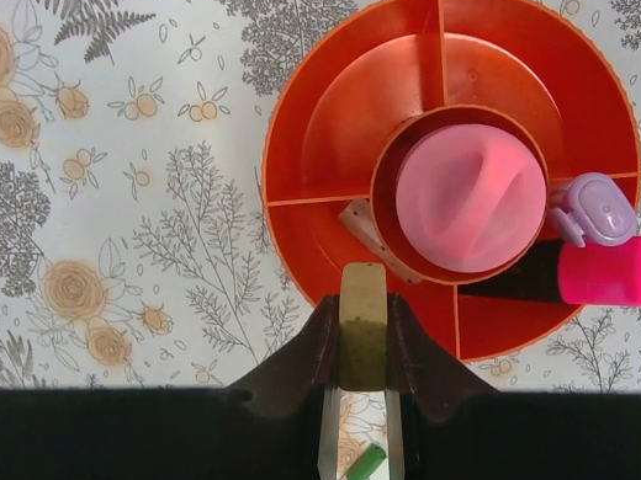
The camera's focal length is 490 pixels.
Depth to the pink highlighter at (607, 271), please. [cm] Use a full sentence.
Along the camera's viewing axis, the pink highlighter at (607, 271) is 17.4 centimetres out.
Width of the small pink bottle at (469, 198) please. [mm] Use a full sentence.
For the small pink bottle at (469, 198), the width is 41 millimetres.
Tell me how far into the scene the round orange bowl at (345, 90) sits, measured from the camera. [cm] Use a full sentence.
Looking through the camera, the round orange bowl at (345, 90) is about 24.9 centimetres away.
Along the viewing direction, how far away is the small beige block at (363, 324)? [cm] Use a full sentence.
The small beige block at (363, 324) lies at roughly 12.0 centimetres from the camera.
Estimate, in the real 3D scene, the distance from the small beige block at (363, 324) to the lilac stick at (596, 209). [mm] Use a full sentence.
A string stretched from the small beige block at (363, 324) to the lilac stick at (596, 209) would measure 76 millimetres.
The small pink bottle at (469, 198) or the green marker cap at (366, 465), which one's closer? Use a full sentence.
Of the green marker cap at (366, 465) and the small pink bottle at (469, 198), the one in front from the camera's view is the small pink bottle.
